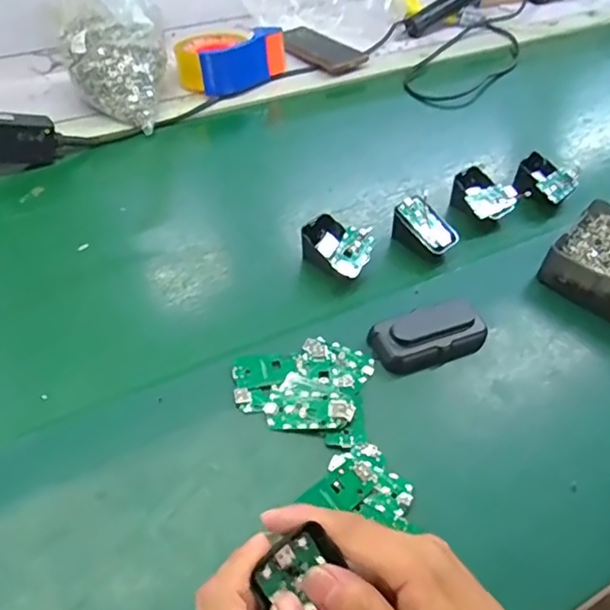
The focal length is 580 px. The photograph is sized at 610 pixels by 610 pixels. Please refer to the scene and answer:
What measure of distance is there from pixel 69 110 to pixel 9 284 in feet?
1.129

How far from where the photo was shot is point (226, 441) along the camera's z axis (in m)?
0.460

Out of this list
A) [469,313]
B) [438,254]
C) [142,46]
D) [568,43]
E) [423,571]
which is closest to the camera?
[423,571]

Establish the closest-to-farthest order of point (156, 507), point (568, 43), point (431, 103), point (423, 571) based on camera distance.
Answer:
1. point (423, 571)
2. point (156, 507)
3. point (431, 103)
4. point (568, 43)

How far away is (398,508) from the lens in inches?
17.04

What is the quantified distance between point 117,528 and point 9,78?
74.4cm

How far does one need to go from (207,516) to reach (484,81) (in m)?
0.806

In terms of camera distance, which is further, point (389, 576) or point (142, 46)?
point (142, 46)

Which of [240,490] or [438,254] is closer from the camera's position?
[240,490]

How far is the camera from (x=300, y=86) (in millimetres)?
885

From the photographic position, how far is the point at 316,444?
466mm

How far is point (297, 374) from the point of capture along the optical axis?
0.498 m

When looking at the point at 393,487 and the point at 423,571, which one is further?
the point at 393,487

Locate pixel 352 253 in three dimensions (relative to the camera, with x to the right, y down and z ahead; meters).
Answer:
(0.048, -0.052, 0.592)

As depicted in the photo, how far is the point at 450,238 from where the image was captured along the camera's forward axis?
0.616m

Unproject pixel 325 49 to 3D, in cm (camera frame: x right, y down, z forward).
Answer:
(3.5, -44.4, 101.1)

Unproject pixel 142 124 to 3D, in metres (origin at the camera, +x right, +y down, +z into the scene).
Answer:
(-0.213, -0.236, 0.764)

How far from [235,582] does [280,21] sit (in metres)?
0.986

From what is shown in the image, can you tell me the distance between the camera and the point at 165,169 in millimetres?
852

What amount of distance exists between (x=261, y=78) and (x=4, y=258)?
45.8 cm

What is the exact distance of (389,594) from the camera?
272 millimetres

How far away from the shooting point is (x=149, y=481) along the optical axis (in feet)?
1.431

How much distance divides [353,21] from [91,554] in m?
0.991
